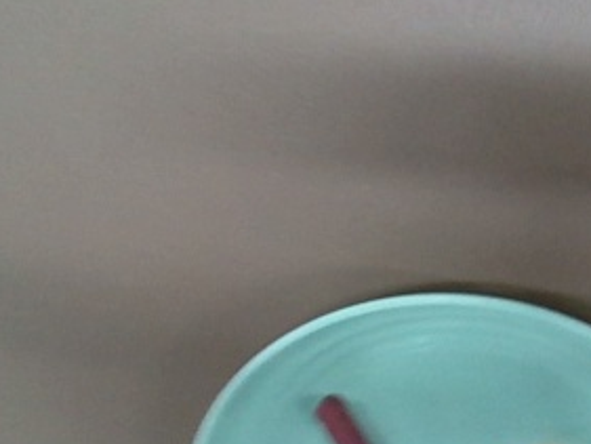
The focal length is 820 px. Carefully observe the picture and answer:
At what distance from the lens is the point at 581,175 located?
9.31 inches

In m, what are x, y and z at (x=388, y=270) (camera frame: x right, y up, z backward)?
(0.030, -0.016, -0.264)

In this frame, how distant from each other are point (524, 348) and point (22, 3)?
7.70 inches

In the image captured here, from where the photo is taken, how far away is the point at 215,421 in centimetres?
27.1

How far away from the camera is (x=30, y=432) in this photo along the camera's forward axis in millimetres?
332

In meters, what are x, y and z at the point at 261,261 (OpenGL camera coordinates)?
(-0.011, -0.014, -0.278)

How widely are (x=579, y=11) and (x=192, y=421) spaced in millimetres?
195

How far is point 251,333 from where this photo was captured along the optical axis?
287 mm

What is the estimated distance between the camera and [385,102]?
0.251m

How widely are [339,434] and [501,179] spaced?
0.102m

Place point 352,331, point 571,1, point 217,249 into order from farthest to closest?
point 217,249, point 352,331, point 571,1

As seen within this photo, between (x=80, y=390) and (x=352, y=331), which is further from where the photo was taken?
(x=80, y=390)

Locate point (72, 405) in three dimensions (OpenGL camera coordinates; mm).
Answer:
(-86, -71, -321)

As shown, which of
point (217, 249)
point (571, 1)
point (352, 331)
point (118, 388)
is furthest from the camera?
point (118, 388)

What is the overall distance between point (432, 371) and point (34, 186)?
0.501 ft

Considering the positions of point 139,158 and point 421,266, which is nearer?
point 421,266

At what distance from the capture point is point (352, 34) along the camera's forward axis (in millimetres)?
249

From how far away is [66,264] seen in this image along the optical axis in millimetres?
304

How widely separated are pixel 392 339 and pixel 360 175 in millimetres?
53

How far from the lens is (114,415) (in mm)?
316

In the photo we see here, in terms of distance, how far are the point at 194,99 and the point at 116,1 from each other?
0.038 metres

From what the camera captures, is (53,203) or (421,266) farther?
(53,203)

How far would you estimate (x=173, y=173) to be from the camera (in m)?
0.281
